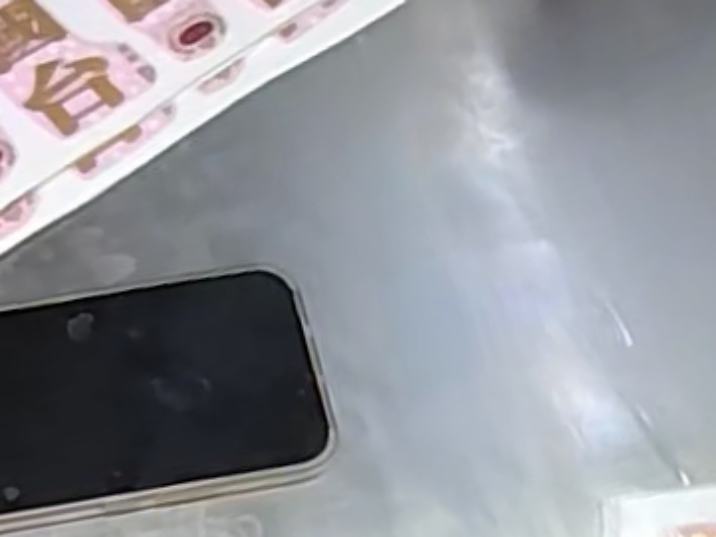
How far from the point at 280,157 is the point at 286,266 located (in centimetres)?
4.6

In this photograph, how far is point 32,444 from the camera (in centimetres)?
35.0

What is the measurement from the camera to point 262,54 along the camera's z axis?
456mm

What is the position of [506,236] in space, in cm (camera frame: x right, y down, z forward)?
(4.9, -1.0, 43.3)

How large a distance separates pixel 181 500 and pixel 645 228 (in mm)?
196

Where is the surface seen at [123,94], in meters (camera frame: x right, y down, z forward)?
(-0.087, -0.066, 0.432)

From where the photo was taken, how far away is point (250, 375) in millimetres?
375

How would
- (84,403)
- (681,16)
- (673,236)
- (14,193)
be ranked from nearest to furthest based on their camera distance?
(84,403) → (14,193) → (673,236) → (681,16)

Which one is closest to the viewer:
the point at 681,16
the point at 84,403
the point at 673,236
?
the point at 84,403

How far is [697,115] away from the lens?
48.0cm

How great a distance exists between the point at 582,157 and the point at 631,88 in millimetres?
41

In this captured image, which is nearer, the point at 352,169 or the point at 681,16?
the point at 352,169

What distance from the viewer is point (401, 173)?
43.6 centimetres

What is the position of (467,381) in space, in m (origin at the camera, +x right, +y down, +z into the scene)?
(0.034, 0.038, 0.399)

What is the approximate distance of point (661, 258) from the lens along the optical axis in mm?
440

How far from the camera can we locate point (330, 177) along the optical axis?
16.93 inches

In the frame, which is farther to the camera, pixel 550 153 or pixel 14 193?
pixel 550 153

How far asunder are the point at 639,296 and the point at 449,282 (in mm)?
64

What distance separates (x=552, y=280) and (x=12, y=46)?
0.705 feet

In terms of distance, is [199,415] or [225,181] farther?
[225,181]

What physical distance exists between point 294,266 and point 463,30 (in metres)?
0.13

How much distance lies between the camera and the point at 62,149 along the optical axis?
414 millimetres

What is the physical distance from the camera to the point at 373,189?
0.43m
